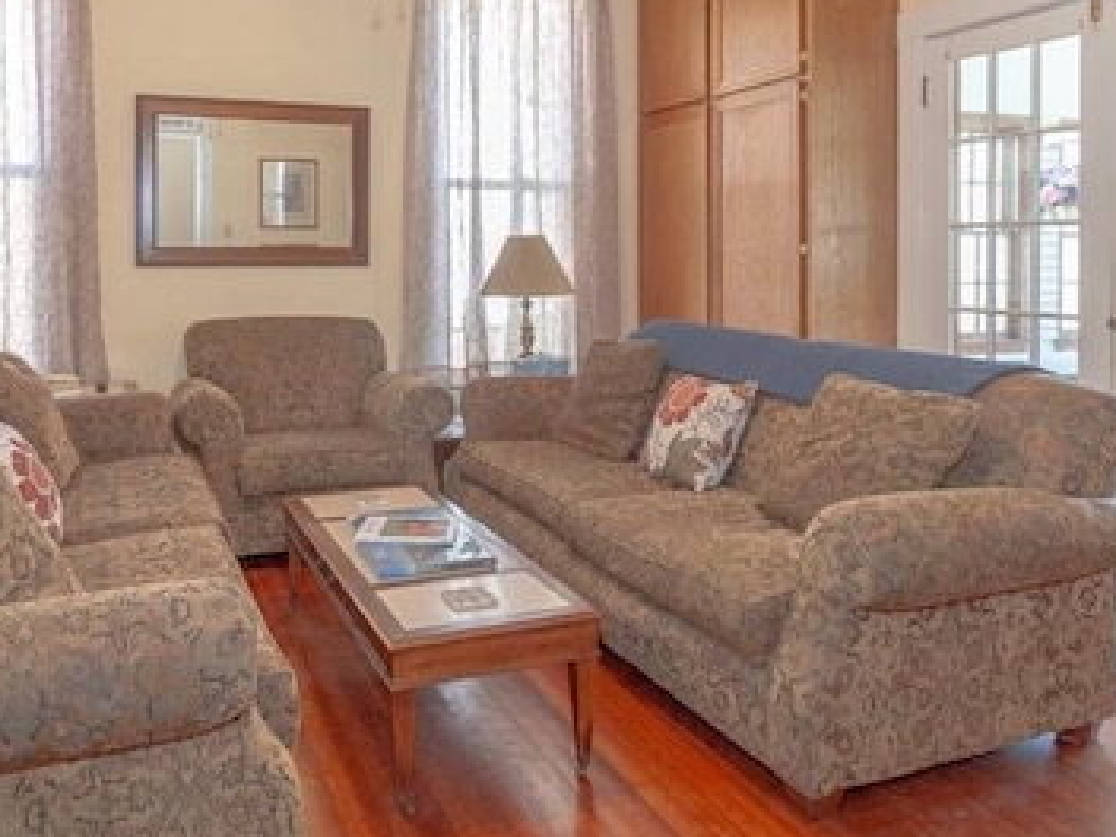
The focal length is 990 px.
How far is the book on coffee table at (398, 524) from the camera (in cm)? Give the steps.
Edge pixels: (351, 525), (458, 525)
Real span: about 29.5 cm
Span in the image = 458 - 351 = 107 px
Depth = focal length * real span / span in the image = 990 * 29.5 / 107 = 272.9 cm
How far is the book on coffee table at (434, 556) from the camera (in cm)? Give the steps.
Edge pixels: (362, 564), (495, 554)
Real span: about 33.4 cm
Span in the image = sqrt((495 - 362)^2 + (564 - 554)^2) = 133 px
Depth = focal length * real span / span in the image = 990 * 33.4 / 133 = 248.6 cm
